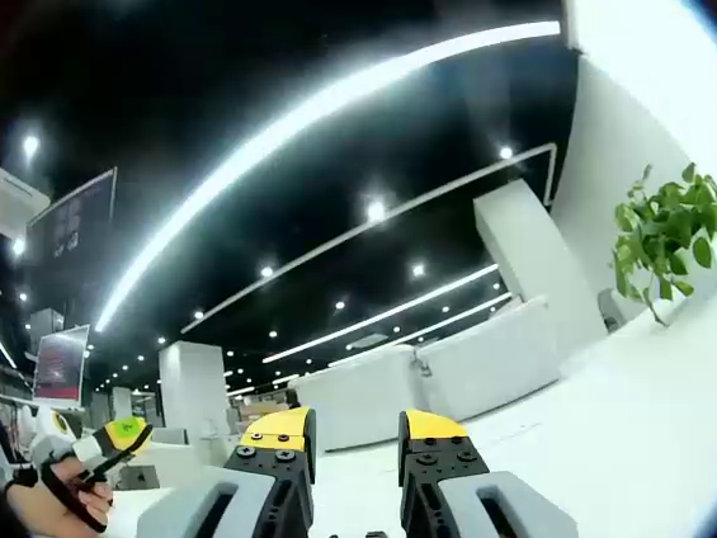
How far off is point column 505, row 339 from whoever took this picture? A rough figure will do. around 25 inches
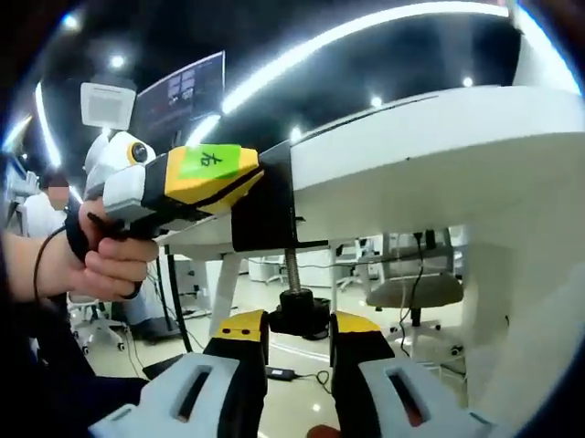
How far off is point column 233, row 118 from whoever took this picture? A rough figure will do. around 114 inches
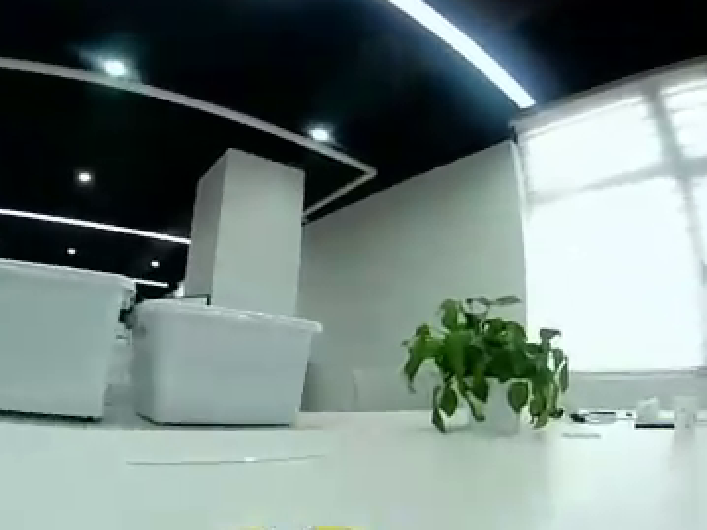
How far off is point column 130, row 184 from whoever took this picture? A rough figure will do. around 155 inches
